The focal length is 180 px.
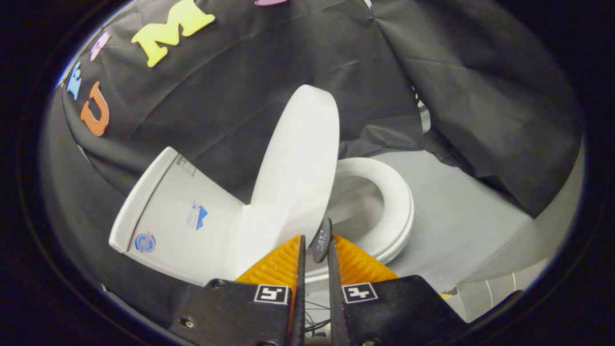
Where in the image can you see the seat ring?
[396,206]

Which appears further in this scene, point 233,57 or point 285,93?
point 285,93

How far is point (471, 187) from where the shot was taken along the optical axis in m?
0.522

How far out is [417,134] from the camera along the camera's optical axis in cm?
83.2

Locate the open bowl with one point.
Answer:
[356,209]

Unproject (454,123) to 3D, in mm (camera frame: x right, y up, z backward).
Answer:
(530, 195, -479)

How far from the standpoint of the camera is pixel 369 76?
696 millimetres

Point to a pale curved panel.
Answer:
(516, 280)

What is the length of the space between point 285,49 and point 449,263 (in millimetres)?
1163

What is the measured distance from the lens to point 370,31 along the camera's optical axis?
0.489 m

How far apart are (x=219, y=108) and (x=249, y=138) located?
9.86 inches

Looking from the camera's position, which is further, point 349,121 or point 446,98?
point 349,121

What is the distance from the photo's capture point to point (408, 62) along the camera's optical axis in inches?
18.71

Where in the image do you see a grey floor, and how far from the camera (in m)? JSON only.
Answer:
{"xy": [459, 212], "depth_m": 0.489}

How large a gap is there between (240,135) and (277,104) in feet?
0.888

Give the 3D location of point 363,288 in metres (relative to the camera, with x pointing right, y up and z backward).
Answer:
(0.025, -0.063, -0.066)

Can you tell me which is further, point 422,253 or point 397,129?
point 397,129

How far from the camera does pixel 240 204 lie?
61.5cm

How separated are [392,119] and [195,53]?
1.056 m

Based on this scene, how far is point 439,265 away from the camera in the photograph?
0.395m

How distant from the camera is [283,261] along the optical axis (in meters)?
0.102

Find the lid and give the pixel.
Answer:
(299, 166)
